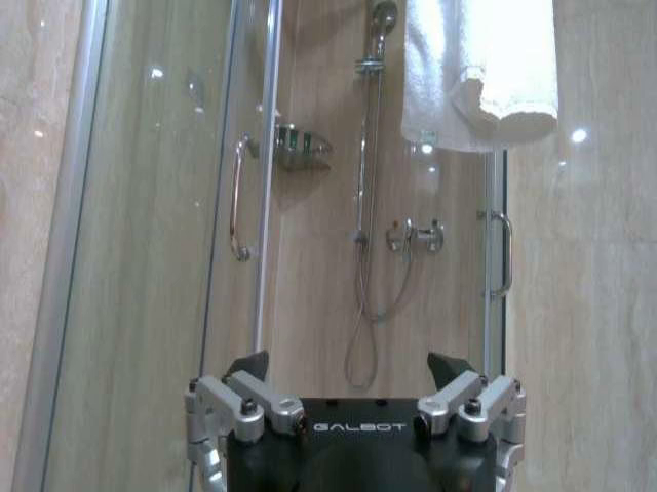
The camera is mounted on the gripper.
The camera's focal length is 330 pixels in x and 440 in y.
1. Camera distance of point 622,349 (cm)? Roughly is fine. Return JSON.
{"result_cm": 91}
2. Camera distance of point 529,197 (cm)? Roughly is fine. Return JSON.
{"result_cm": 105}
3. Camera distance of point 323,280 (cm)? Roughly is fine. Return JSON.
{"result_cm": 126}
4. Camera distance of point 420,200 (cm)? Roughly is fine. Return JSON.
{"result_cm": 118}
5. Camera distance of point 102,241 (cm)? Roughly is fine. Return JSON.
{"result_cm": 59}
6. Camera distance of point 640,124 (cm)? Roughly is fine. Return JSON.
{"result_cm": 97}
